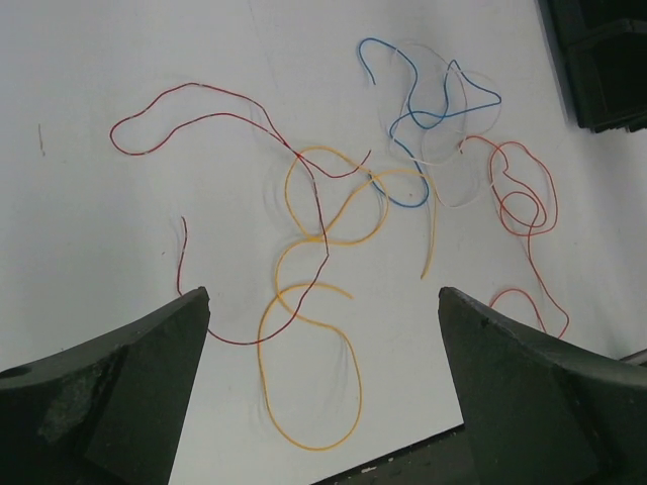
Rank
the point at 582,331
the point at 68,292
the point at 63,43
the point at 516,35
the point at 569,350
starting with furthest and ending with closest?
the point at 516,35, the point at 582,331, the point at 63,43, the point at 68,292, the point at 569,350

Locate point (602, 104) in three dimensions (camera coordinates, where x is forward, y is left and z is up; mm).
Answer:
(537, -378, 194)

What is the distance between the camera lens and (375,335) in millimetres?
386

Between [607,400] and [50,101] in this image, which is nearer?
[607,400]

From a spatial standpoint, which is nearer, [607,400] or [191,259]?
[607,400]

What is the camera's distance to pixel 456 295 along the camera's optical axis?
0.129 metres

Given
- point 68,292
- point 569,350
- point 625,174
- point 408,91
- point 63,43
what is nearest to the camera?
point 569,350

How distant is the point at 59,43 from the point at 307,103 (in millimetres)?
213

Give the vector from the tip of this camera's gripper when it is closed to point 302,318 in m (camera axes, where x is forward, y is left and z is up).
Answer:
(0.209, 0.020, -0.049)

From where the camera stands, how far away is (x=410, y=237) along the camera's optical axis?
16.57 inches

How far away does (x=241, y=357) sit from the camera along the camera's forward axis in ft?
1.087

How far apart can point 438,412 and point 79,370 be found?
1.289 feet

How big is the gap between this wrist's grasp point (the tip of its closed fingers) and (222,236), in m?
0.212

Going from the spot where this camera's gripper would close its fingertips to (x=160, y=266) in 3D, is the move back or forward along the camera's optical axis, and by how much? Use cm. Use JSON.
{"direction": "forward", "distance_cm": 16.7}

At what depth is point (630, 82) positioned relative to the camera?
0.542 meters

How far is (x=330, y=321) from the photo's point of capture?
36.9cm

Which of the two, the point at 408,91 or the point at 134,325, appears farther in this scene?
the point at 408,91

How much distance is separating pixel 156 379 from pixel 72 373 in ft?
0.110

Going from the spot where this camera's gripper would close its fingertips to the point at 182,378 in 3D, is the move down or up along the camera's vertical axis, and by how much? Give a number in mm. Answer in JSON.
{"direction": "down", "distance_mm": 23}

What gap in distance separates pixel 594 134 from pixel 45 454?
71.4 cm

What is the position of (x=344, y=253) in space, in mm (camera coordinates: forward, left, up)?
(386, -17, -7)

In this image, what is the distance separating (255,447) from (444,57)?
0.476m

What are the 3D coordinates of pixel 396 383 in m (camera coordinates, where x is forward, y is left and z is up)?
(0.387, -0.069, -0.135)

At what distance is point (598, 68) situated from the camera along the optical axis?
0.539m

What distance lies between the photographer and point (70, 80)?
31.1 centimetres

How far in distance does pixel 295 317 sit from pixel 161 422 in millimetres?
252

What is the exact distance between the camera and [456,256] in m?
0.442
